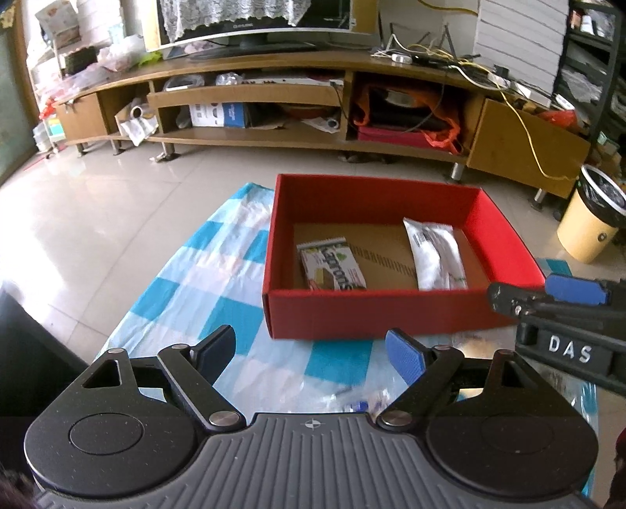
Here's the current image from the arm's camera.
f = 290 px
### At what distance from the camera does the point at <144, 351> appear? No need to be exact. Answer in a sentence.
Measured from the camera, the point at <144, 351> is 25 cm away.

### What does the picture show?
A black gripper faces a red box with packets inside, set on a covering on a tiled floor in front of a wooden TV stand.

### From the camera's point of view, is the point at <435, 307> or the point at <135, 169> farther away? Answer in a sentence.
Of the two, the point at <135, 169> and the point at <435, 307>, the farther is the point at <135, 169>.

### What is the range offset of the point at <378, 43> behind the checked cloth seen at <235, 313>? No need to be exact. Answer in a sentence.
Behind the checked cloth seen at <235, 313>, at a greater camera distance, sits the point at <378, 43>, by 57 cm.

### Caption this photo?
A robot gripper reaches toward an open red box holding two packets on a living room floor.

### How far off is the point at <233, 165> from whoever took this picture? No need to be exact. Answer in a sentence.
Seen from the camera, the point at <233, 165> lies at a depth of 99 cm.

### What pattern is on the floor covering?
Blue and white checks

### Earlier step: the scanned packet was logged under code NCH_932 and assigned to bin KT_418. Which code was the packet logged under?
The packet was logged under code NCH_932.

